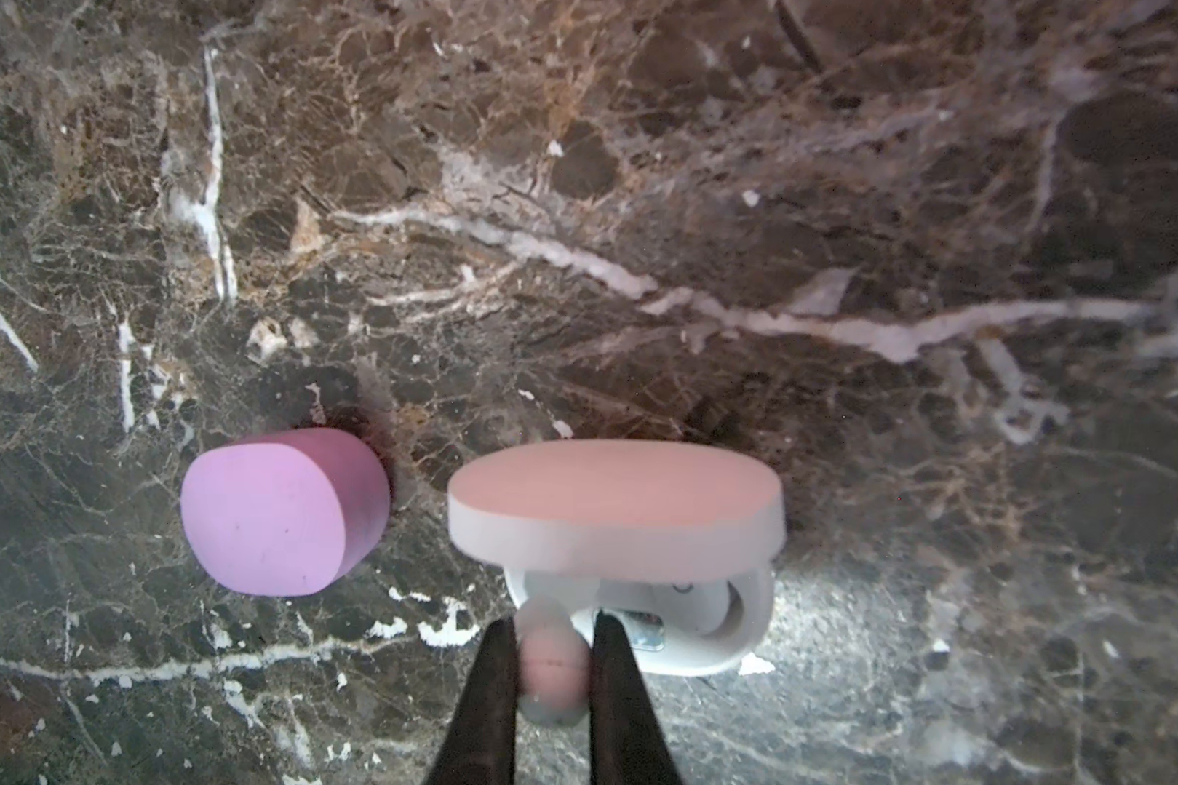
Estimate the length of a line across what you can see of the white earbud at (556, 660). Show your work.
Physical span: about 1.2 cm
Edges: (518, 663), (590, 659)
Span in pixels = sqrt((590 - 518)^2 + (663 - 659)^2) = 72 px
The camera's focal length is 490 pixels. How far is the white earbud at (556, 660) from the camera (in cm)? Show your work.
Distance from the camera = focal length * physical span / span in pixels = 490 * 1.2 / 72 = 8.2 cm
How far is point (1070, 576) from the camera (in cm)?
9.7
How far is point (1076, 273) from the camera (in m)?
0.090
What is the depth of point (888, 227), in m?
0.099
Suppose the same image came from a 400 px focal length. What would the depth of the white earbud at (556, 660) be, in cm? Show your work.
Distance from the camera = focal length * physical span / span in pixels = 400 * 1.2 / 72 = 6.7 cm
